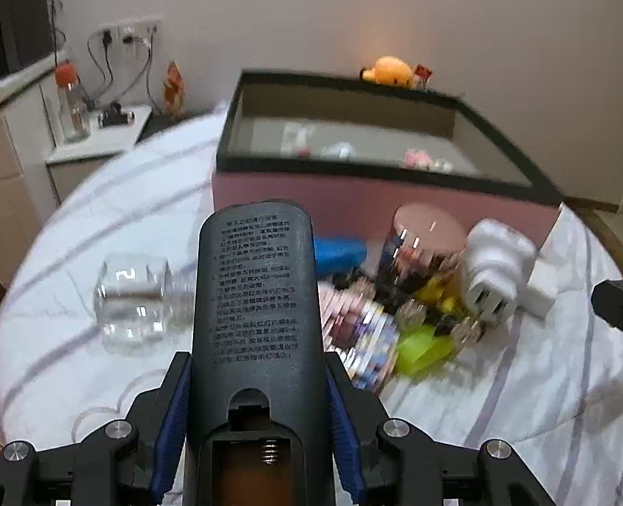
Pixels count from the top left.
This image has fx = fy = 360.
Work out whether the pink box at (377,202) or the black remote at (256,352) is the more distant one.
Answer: the pink box
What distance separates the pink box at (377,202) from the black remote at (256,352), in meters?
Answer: roughly 0.157 m
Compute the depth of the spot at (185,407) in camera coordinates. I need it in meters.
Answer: roughly 0.090 m
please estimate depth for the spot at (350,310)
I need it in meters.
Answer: roughly 0.167 m
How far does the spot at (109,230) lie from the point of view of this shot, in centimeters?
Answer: roughly 21.8 cm
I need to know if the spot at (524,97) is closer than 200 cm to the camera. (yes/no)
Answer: yes
